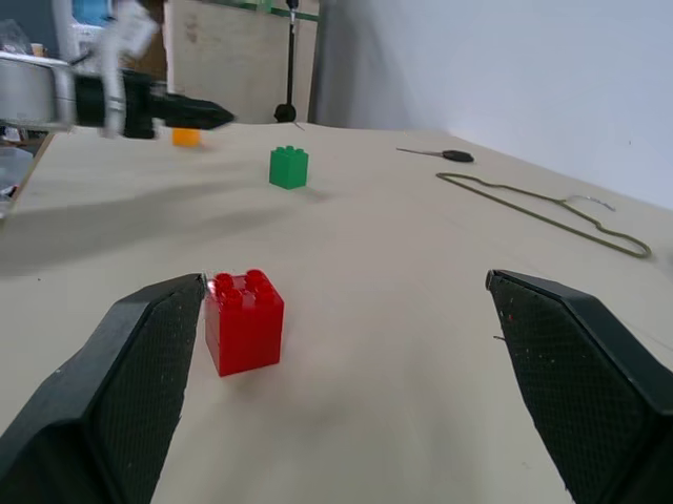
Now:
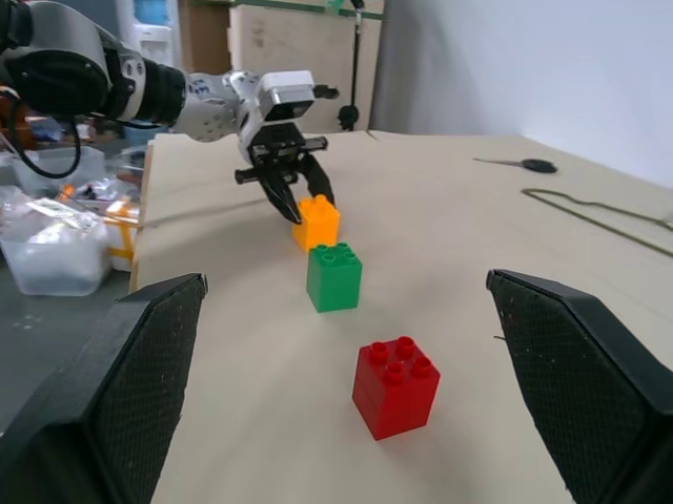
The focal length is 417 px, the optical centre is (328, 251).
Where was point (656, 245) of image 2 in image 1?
[552, 219]
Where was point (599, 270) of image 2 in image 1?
[494, 238]
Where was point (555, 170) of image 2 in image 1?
[472, 160]
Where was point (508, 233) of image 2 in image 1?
[414, 208]
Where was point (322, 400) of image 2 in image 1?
hidden
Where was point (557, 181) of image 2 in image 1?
[472, 168]
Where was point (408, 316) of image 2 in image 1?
[294, 275]
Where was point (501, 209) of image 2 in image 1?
[412, 189]
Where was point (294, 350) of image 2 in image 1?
hidden
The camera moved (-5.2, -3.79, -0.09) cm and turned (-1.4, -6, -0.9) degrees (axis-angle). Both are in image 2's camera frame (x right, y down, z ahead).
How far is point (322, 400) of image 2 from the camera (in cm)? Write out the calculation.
Match in image 1: hidden, so can't triangulate
Estimated depth ≈ 23.1 cm
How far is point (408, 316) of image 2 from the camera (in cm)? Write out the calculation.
Match in image 1: (294, 275)
Lens distortion: small
Corrected for the turn = (294, 275) rotated by (1.4, 6, 0.9) degrees = (337, 265)
Disparity in x = 337 - 408 = -71 px
Pixels from centre = 337 - 328 = 9 px
Depth = (focal length · move right - pixels from centre · move ahead) / disparity = (417 · (-5.2) - 9 · (-0.09)) / (-71) = (-2168.4 - (-0.81)) / (-71) = -2167.59 / (-71) = 30.5 cm
